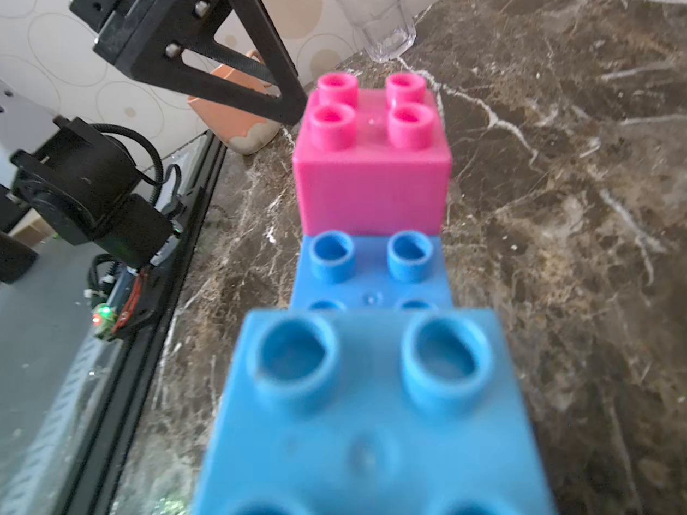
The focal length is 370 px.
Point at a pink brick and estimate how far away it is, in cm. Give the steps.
Pixel: (372, 156)
Opposite edges: (293, 154), (450, 154)
Size in pixels = 450 - 293 = 157 px
True size ≈ 3.1 cm
Depth = focal length * true size / size in pixels = 370 * 3.1 / 157 = 7.3 cm
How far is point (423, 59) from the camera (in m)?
0.432
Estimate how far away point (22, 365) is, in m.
0.426
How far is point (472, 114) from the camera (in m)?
0.320
